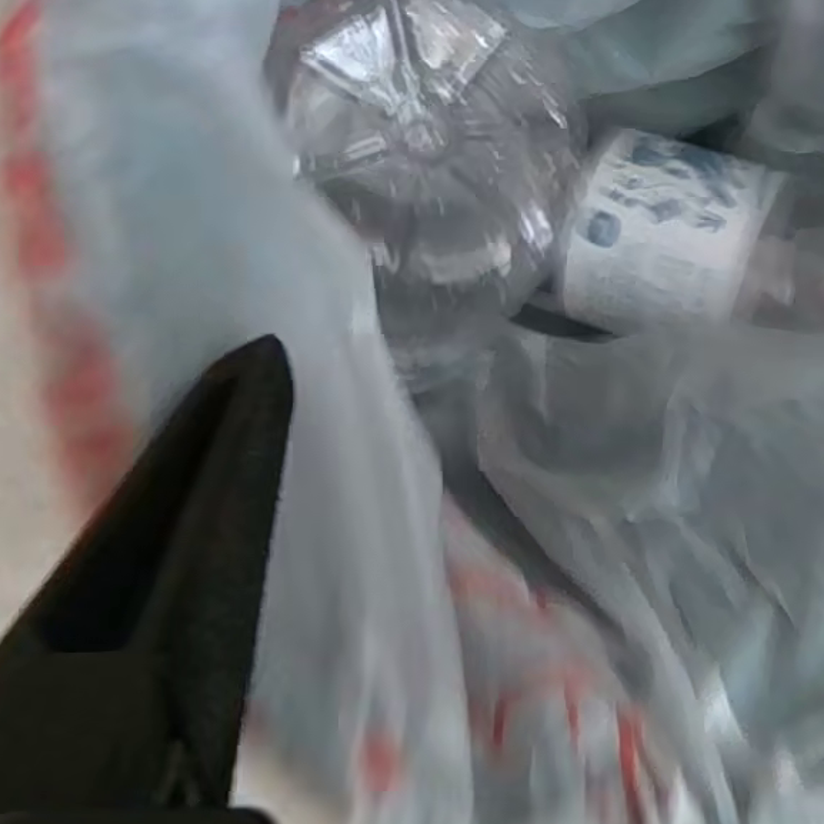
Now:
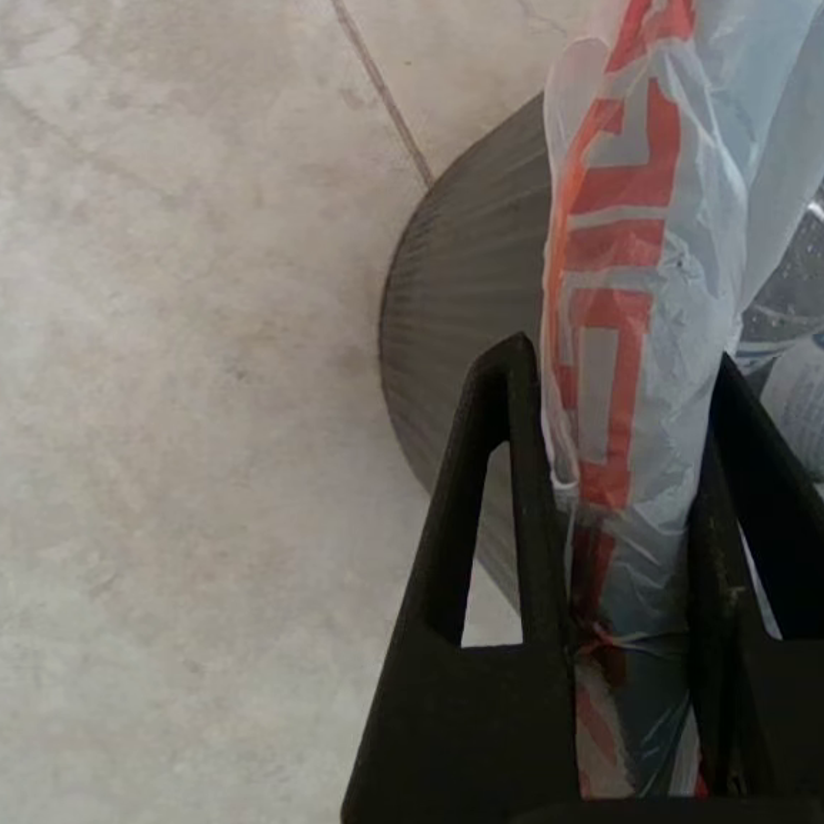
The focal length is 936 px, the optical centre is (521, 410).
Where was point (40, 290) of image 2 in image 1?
out of view
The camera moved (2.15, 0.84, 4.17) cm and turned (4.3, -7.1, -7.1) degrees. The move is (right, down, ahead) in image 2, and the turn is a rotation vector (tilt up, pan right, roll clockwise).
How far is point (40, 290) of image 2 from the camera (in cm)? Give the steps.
Same point in image 1: out of view, so can't triangulate
Estimated depth: about 34.5 cm
